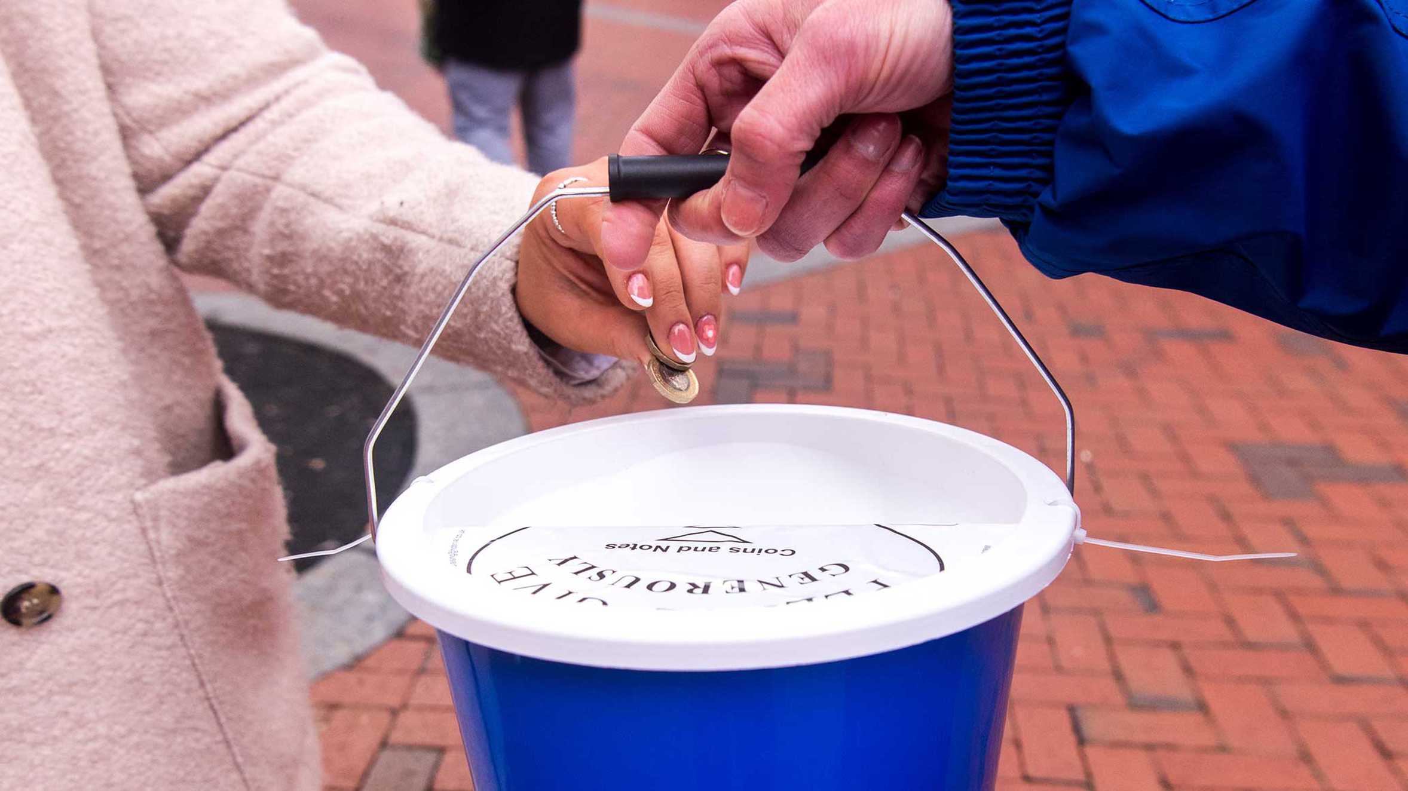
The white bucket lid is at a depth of 0.556 m.
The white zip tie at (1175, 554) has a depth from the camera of 0.529 m.
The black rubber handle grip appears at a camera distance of 0.541 m.
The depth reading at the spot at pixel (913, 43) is 0.508 m.
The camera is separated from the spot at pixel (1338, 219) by 0.475 m.
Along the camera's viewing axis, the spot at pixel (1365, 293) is 0.484 m out.
